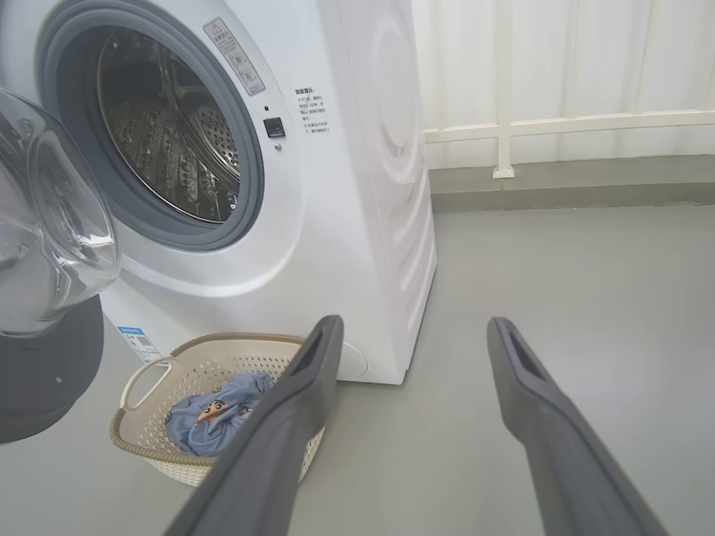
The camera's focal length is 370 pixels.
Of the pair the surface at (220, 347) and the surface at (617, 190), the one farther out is the surface at (617, 190).
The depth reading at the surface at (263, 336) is 670 millimeters.
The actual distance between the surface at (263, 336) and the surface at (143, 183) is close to 342 millimeters.
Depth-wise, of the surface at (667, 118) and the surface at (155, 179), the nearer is the surface at (155, 179).
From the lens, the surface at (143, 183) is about 701 millimeters away.
